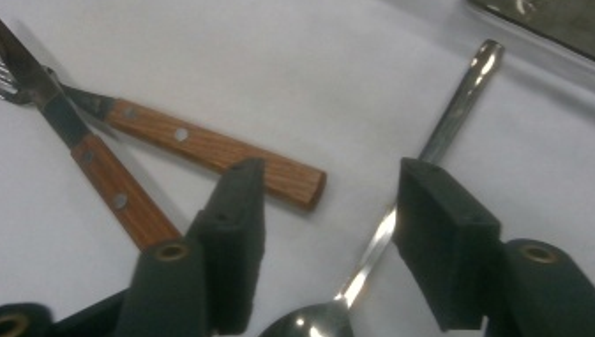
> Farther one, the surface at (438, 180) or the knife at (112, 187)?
The knife at (112, 187), by depth.
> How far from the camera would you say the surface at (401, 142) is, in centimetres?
Looks like 15.8 centimetres.
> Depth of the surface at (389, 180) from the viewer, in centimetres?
Roughly 15.3 centimetres.
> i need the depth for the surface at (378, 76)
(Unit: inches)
That's 6.7 inches.
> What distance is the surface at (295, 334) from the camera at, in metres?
The depth is 0.130 metres.
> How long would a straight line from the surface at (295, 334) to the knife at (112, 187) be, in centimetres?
They're about 9.0 centimetres apart.
